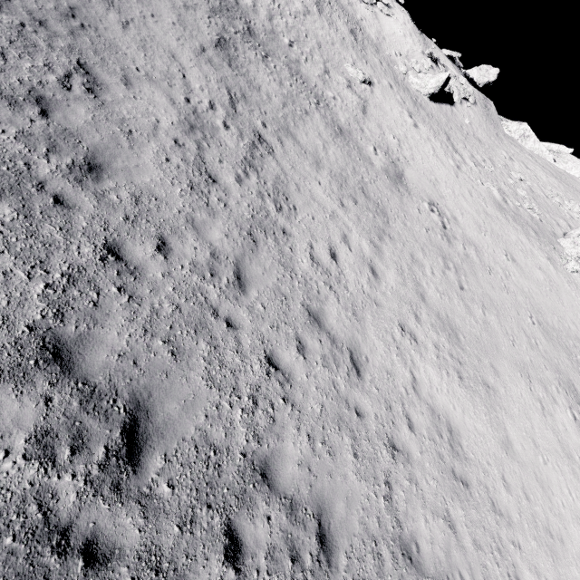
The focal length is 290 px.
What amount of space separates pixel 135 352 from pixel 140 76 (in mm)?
8891

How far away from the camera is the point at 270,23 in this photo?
683 inches

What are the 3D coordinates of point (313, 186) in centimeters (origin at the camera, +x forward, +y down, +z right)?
(1198, -429, 95)

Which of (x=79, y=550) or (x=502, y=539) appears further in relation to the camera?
(x=502, y=539)

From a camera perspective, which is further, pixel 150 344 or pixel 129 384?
pixel 150 344

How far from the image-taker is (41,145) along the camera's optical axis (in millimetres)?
5961

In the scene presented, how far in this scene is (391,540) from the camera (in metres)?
6.41

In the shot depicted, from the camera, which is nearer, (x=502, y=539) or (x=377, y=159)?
(x=502, y=539)

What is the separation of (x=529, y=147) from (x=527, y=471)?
47.5m

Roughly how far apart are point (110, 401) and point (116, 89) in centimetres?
843

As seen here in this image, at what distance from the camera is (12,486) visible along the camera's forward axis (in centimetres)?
359

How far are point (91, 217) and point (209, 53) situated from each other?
35.4 ft

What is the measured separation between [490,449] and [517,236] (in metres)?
16.3

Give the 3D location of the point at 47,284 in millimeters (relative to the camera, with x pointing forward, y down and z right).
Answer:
(4859, -99, -4062)

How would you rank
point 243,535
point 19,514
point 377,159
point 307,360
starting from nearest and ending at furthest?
point 19,514, point 243,535, point 307,360, point 377,159

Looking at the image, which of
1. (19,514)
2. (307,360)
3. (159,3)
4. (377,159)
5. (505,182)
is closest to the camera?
(19,514)

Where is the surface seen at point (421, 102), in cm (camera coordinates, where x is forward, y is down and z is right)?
(2622, -1692, 1192)

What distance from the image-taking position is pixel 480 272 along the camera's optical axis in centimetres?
1530

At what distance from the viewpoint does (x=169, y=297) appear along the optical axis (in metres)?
6.10

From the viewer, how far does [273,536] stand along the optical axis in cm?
512

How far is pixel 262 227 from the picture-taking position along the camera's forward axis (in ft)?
29.6

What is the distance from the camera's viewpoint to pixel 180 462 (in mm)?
4809

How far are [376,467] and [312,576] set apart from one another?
8.95ft
